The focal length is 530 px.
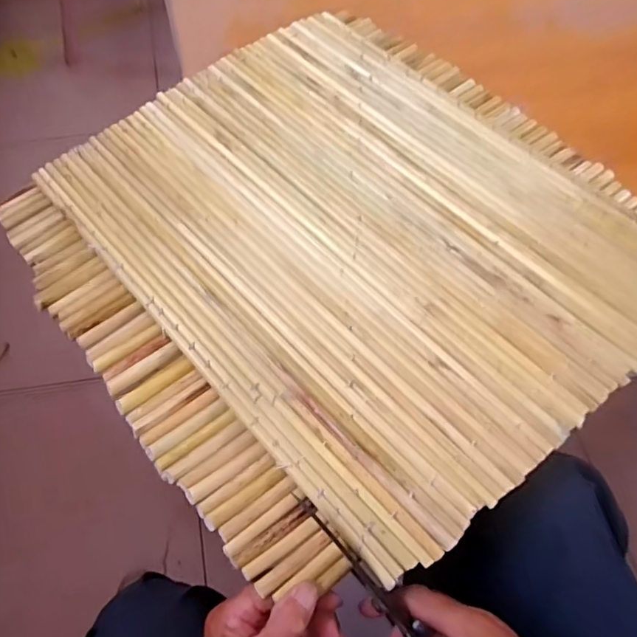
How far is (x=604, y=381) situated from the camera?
39.5 centimetres

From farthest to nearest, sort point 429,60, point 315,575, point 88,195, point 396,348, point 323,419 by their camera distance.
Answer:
1. point 429,60
2. point 88,195
3. point 396,348
4. point 323,419
5. point 315,575

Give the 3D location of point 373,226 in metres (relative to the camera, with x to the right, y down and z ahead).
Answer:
(0.042, -0.075, 0.456)

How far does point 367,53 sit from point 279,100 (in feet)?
0.343

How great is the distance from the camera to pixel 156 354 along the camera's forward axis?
38.2 centimetres

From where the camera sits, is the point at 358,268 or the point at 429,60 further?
the point at 429,60

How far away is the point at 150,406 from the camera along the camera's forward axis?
1.203ft

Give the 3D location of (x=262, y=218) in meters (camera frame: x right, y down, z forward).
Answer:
(-0.050, -0.083, 0.450)

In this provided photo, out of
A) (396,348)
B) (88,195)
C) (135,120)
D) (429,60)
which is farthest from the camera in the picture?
(429,60)

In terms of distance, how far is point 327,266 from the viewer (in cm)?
42.9

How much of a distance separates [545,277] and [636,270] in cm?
7.0

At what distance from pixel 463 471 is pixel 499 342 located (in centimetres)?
10.5

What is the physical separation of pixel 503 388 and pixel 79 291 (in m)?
0.331

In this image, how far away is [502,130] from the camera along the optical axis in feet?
1.698

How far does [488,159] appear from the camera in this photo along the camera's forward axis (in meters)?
0.500

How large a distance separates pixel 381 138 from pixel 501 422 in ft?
0.913

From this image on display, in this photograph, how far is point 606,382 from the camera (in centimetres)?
39.5

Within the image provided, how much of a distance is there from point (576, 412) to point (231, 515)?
243mm

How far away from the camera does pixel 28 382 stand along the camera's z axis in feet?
2.739

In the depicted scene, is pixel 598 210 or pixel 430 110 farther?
pixel 430 110

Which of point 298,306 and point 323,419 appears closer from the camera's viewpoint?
point 323,419

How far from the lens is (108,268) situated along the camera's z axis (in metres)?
0.419

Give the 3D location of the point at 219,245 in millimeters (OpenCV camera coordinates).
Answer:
(-84, -59, 433)
